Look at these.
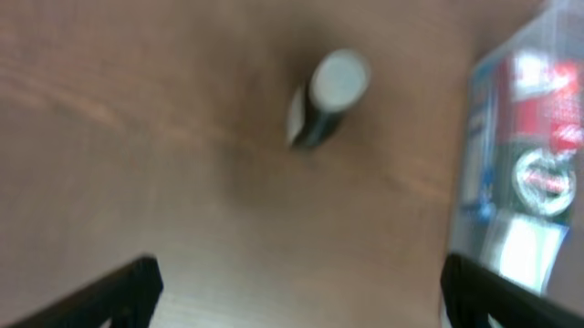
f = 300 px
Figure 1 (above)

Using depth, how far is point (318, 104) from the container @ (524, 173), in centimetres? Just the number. 20.1
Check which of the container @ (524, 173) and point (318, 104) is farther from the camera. container @ (524, 173)
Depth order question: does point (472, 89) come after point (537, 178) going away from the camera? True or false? True.
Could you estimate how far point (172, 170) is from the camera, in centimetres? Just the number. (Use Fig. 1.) 25.7
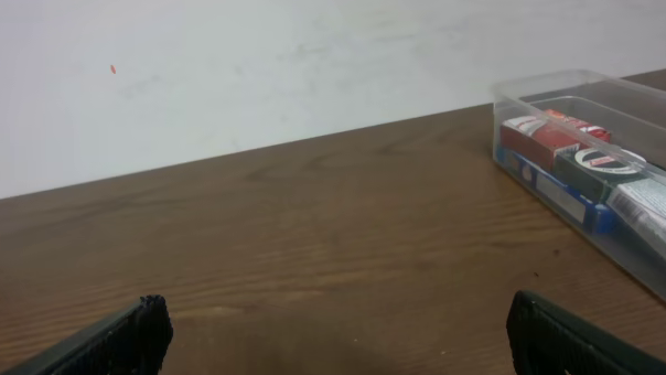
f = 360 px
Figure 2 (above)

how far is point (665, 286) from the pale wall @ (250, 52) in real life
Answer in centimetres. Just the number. 53.4
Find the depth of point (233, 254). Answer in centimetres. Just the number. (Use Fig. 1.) 25.5
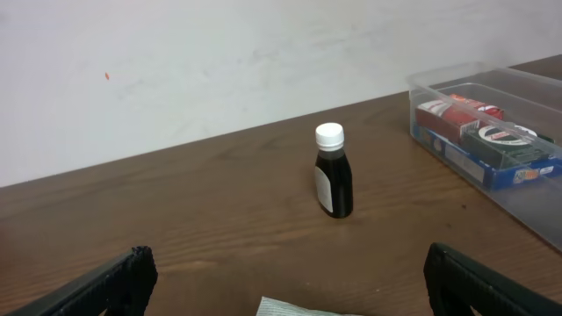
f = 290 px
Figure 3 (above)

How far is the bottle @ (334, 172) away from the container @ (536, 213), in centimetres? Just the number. 19.8
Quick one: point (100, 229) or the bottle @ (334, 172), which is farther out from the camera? point (100, 229)
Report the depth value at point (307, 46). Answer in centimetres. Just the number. 56.1
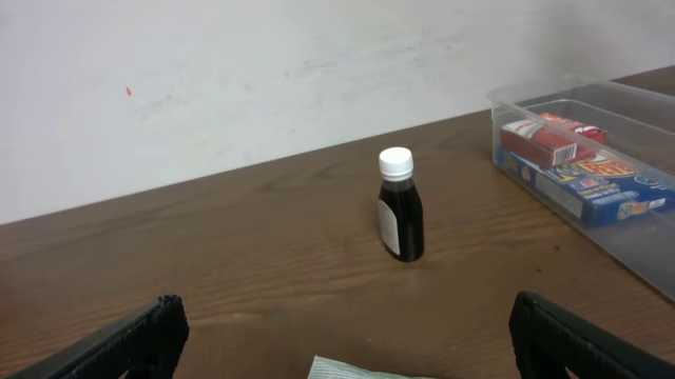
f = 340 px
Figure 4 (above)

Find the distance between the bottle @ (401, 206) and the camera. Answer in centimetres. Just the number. 31.3
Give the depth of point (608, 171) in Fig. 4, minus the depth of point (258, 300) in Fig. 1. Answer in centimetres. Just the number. 5.7
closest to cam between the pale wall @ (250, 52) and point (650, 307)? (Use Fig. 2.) point (650, 307)
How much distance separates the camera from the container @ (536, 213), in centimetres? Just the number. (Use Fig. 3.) 27.3
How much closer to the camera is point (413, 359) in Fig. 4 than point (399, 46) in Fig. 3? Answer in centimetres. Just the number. 33.9
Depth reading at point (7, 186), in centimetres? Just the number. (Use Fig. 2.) 57.2
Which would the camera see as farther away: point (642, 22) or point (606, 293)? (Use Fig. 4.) point (642, 22)
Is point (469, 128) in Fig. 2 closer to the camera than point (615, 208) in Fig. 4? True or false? False.
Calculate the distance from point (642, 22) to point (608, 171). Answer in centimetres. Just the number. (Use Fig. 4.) 53.1
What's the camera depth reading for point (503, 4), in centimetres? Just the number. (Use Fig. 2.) 56.4
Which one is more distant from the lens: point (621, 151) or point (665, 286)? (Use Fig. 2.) point (621, 151)
